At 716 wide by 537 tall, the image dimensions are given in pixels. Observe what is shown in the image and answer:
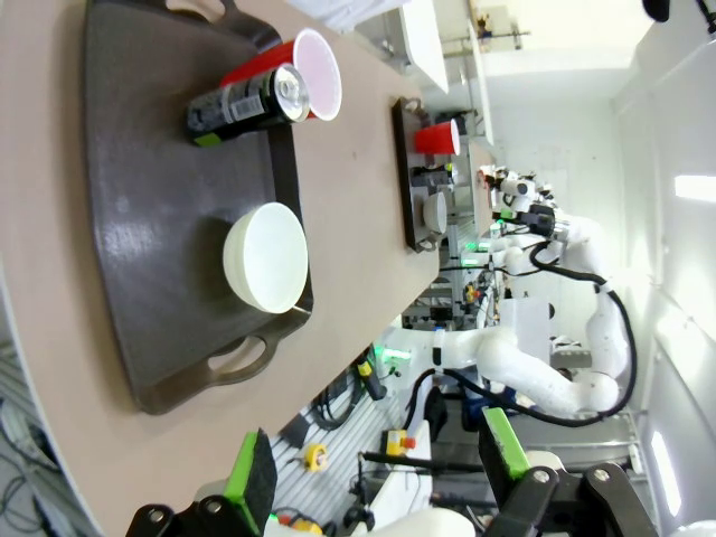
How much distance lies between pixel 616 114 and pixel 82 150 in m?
5.23

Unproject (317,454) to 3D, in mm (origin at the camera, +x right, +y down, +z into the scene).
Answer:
(-70, 391, 836)

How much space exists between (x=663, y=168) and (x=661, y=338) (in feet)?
5.45

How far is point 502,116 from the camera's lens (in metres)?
4.52

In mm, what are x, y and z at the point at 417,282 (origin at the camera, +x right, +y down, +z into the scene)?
(178, 13, 1043)

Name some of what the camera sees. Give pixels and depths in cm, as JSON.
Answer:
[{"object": "bowl", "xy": [266, 255], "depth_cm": 39.5}]

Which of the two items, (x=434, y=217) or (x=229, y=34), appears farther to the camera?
(x=434, y=217)

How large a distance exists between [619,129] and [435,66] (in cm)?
394.0

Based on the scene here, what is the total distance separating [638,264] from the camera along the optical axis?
3758mm

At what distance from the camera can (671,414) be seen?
282.1 centimetres

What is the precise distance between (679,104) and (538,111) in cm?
205.7

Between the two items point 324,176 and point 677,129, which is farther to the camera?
point 677,129

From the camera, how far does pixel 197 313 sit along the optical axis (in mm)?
388

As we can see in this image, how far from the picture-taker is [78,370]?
0.27 m

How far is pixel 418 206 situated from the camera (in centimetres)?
103.6

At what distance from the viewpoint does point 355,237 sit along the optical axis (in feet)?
2.36

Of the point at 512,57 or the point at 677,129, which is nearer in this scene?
the point at 677,129

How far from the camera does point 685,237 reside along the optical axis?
8.734ft
